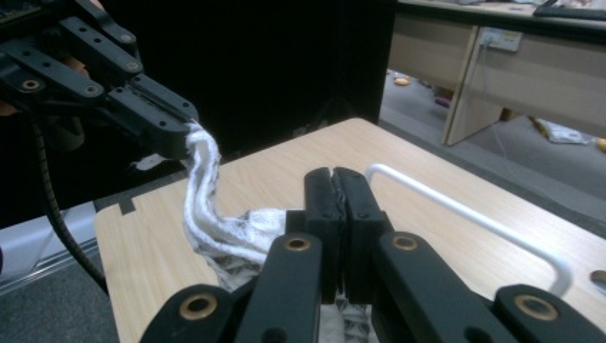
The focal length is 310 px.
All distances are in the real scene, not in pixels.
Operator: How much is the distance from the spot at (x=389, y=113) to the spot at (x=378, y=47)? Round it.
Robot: Roughly 31 inches.
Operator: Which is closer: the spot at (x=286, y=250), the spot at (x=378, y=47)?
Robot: The spot at (x=286, y=250) is the nearer one.
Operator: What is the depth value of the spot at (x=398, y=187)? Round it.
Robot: The depth is 21 inches.
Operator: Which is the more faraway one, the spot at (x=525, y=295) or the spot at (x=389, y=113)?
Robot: The spot at (x=389, y=113), it's more distant.
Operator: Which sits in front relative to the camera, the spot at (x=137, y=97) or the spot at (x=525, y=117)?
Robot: The closer one is the spot at (x=137, y=97).
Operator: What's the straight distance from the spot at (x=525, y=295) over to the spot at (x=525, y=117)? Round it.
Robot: Estimated: 98 inches.
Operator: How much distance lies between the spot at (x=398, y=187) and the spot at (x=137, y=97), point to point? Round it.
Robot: Straight line: 19 inches.
